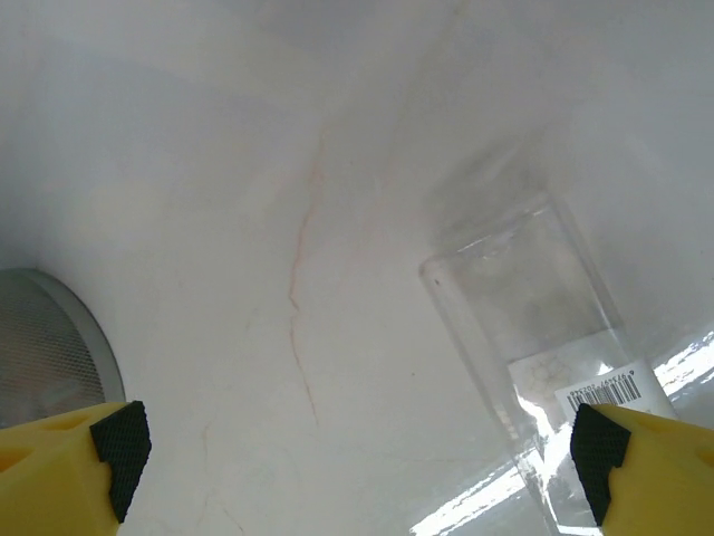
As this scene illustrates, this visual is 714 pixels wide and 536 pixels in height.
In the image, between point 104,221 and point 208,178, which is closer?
point 208,178

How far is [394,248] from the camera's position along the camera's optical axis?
24.9 cm

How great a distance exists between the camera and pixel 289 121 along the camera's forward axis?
26.1cm

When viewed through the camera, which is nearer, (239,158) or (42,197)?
(239,158)

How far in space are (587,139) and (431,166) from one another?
0.07 m

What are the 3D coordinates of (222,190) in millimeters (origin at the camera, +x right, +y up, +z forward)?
(-87, 51, 288)

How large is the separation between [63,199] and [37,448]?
344mm

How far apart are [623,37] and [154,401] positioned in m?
0.38

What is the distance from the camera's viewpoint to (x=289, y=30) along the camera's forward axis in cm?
25.1

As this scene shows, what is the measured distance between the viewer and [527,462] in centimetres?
23.9

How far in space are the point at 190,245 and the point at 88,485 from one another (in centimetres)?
24.6

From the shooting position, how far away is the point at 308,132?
25.7 centimetres

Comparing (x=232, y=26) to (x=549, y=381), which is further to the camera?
(x=232, y=26)

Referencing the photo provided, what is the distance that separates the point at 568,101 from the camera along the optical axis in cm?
20.4

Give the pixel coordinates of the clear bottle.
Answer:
(537, 323)

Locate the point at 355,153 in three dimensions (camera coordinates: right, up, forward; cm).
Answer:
(0.0, 6.5, 24.8)

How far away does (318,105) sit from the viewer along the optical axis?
0.827ft

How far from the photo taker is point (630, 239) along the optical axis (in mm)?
203
